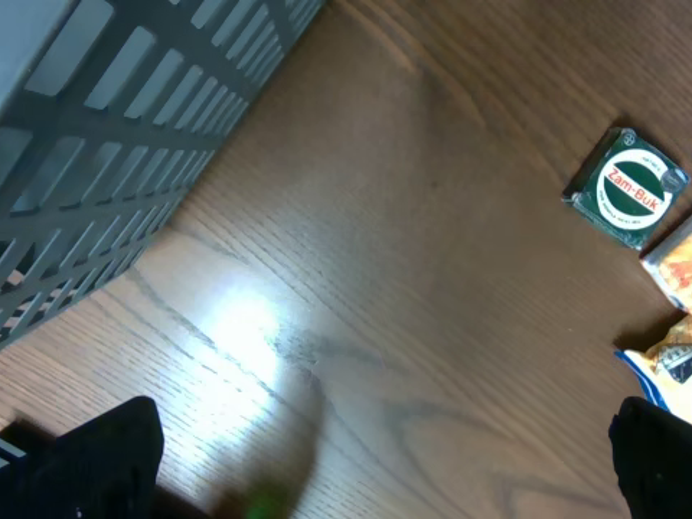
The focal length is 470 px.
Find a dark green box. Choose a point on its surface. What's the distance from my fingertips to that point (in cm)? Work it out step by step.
Where the fingertips would meet: at (377, 426), depth ≈ 9.5 cm
Dark green box: at (627, 185), depth ≈ 32.7 cm
Ahead = object depth − fingertip depth = 32.7 − 9.5 = 23.2 cm
Right of the fingertips ≈ 17.3 cm
Down from the fingertips ≈ -8.7 cm
Total distance = √(ahead² + right² + down²) = √(23.2² + 17.3² + (-8.7)²) = 30.2 cm
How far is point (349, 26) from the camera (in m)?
0.326
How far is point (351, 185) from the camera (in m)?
0.342
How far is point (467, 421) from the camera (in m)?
0.373
